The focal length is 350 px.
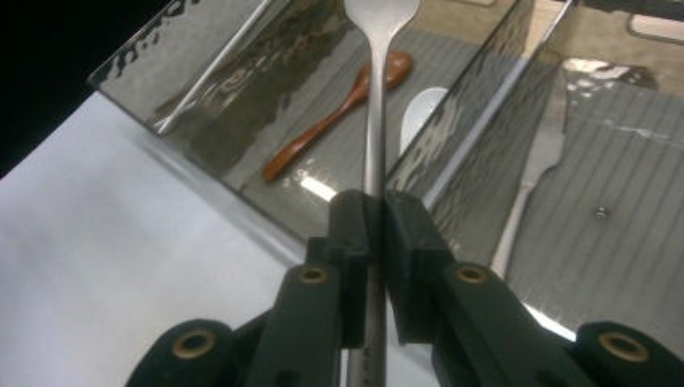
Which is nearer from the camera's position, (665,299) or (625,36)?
(665,299)

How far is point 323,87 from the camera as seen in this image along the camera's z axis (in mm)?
353

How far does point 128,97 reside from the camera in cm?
38.3

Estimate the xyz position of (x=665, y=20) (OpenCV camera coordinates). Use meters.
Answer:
(0.218, -0.117, 0.235)

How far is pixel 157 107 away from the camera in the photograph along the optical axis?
410 mm

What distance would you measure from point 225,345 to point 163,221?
32.5cm

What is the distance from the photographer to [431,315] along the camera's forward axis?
0.07 m

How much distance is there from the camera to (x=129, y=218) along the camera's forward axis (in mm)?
354

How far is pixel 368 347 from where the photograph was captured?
90 millimetres

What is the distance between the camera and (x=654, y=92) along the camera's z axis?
25.8cm

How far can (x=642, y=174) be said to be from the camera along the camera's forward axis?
23.6 centimetres

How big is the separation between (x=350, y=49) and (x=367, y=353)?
33.2cm

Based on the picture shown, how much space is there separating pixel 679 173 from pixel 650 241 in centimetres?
5.4

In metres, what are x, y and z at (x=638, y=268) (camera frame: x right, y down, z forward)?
(0.181, 0.046, 0.213)

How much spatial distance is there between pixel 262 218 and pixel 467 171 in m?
0.18

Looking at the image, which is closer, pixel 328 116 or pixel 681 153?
pixel 681 153

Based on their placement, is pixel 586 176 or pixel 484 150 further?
pixel 586 176
